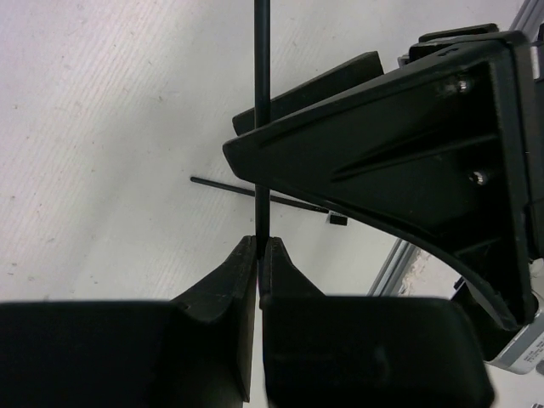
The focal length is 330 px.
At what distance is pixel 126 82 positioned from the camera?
0.250 meters

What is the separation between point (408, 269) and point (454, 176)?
34.2 centimetres

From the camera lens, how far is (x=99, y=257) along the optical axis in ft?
0.895

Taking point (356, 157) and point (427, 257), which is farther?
point (427, 257)

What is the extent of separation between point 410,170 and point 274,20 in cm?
23.5

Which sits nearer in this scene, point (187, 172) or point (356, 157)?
point (356, 157)

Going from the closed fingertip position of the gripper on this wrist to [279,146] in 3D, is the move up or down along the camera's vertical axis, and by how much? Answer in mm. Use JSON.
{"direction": "up", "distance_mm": 36}

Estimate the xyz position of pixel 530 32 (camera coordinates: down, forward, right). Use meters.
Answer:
(-0.214, 0.401, 0.312)

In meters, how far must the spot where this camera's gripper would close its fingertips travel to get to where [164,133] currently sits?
0.166

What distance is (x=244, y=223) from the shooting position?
1.042 ft

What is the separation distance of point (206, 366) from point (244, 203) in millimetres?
257

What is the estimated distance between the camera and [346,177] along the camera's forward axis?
10.8 cm

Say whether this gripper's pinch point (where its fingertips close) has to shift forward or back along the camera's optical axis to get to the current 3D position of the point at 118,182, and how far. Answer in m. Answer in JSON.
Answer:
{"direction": "forward", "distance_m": 0.115}

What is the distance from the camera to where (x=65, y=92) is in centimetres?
23.7

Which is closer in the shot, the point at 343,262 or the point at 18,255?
the point at 18,255

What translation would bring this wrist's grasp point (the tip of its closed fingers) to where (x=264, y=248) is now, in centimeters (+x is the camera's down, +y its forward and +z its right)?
(0.1, -0.7, 0.2)

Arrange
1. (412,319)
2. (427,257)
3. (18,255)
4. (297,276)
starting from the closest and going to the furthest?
(412,319) < (297,276) < (18,255) < (427,257)

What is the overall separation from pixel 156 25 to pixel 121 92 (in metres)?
0.057

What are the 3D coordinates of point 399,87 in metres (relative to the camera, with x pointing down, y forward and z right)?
(-0.034, 0.092, 0.035)

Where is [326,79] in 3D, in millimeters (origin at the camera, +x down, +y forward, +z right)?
(-61, 157, 25)

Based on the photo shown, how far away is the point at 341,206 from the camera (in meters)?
0.112

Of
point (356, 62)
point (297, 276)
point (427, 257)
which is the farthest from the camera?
point (427, 257)

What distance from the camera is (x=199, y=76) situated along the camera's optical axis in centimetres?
27.0

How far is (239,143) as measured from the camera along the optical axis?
10.6 cm

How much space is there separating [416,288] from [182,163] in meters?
0.333

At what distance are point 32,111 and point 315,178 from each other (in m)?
0.229

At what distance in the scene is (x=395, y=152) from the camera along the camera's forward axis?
0.103 metres
